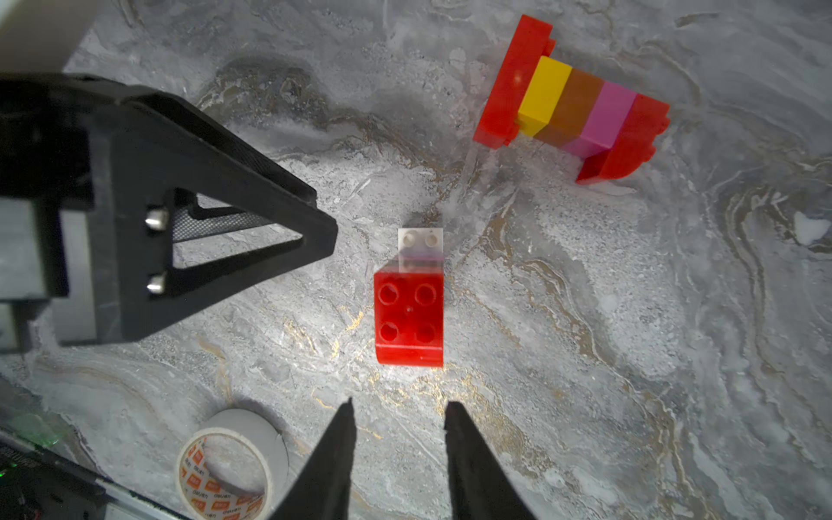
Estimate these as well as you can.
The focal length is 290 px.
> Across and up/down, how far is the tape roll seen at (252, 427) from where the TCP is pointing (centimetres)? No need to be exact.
Left 13 centimeters; down 14 centimeters
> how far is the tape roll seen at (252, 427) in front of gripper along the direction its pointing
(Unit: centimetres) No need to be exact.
Approx. 9 centimeters
